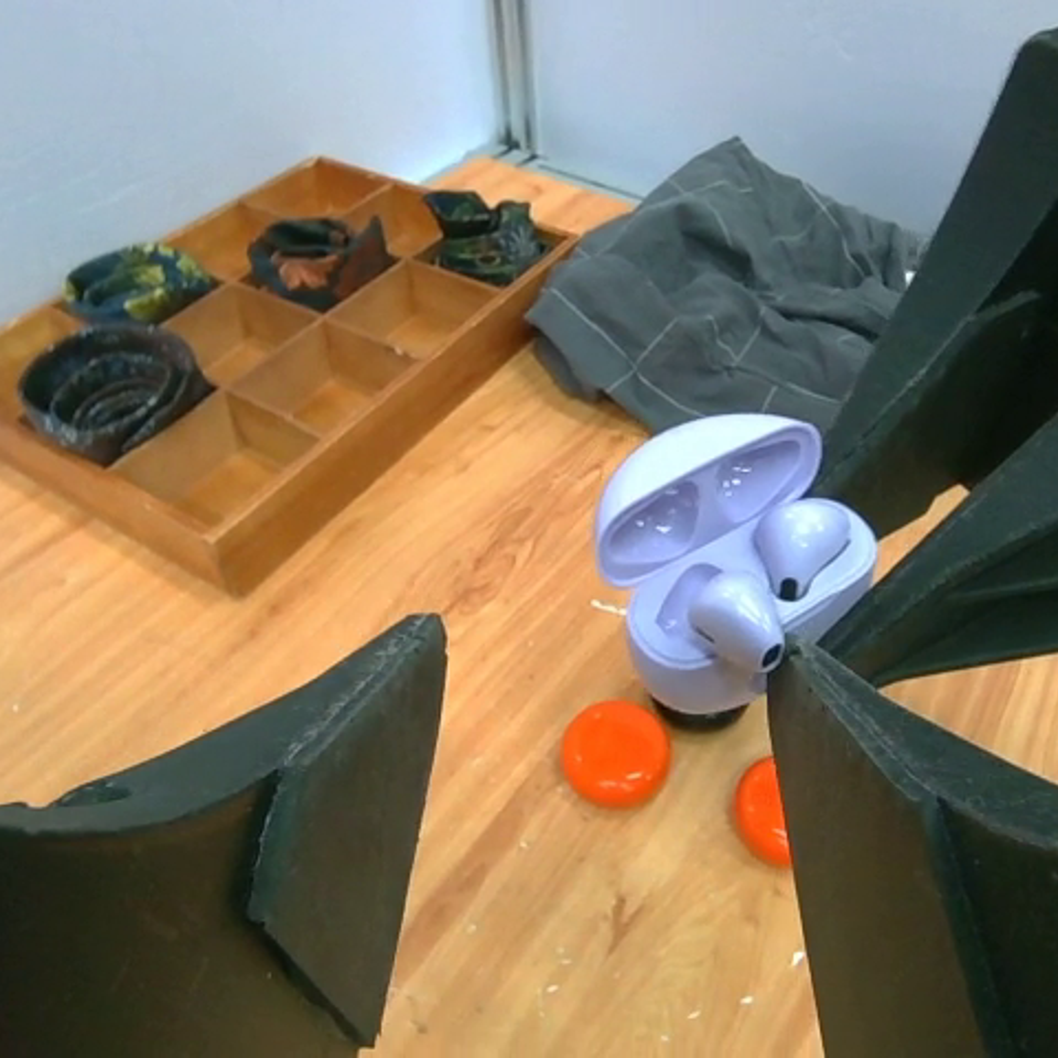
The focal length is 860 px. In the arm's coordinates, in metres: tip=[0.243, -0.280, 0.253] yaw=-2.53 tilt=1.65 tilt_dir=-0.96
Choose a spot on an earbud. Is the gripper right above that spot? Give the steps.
Earbud: at (803, 534)
Spot straight below the gripper: (617, 1036)
Offset right in the picture ≈ 0.034 m
Offset up in the picture ≈ 0.013 m
Picture right, in the arm's axes = (cos(yaw), sin(yaw)) = (cos(-2.53), sin(-2.53)) = (-0.819, -0.574)
Picture up, in the arm's axes = (-sin(yaw), cos(yaw)) = (0.574, -0.819)
Move = offset right × picture right + offset up × picture up = 0.034 × (-0.819, -0.574) + 0.013 × (0.574, -0.819) = (-0.020, -0.030) m
Target = tip + move = (0.243, -0.280) + (-0.020, -0.030) = (0.223, -0.310) m
Length of the move = √((-0.020)² + (-0.030)²) = 0.036 m
Lined up (within 0.02 m)? 0.036 ≥ 0.02, so no
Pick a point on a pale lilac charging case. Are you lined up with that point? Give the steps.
Pale lilac charging case: at (682, 508)
Spot straight below the gripper: (617, 1036)
Offset right in the picture ≈ 0.014 m
Offset up in the picture ≈ 0.018 m
Picture right, in the arm's axes = (cos(yaw), sin(yaw)) = (cos(-2.53), sin(-2.53)) = (-0.819, -0.574)
Picture up, in the arm's axes = (-sin(yaw), cos(yaw)) = (0.574, -0.819)
Move = offset right × picture right + offset up × picture up = 0.014 × (-0.819, -0.574) + 0.018 × (0.574, -0.819) = (-0.001, -0.023) m
Target = tip + move = (0.243, -0.280) + (-0.001, -0.023) = (0.242, -0.303) m
Length of the move = √((-0.001)² + (-0.023)²) = 0.023 m
Lined up (within 0.02 m)? 0.023 ≥ 0.02, so no
